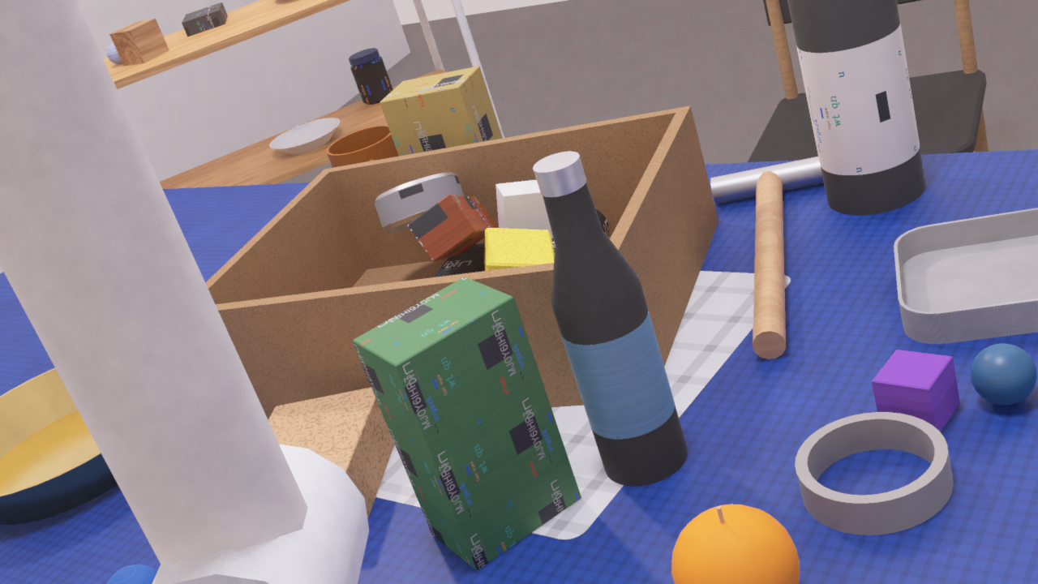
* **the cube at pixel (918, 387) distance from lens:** 75.0 cm
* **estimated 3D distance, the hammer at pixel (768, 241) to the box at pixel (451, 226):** 27.5 cm
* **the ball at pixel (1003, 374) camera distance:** 74.8 cm
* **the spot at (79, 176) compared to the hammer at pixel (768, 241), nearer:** the spot at (79, 176)
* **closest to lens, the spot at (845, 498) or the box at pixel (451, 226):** the spot at (845, 498)
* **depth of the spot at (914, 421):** 74.5 cm
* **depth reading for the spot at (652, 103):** 436.1 cm
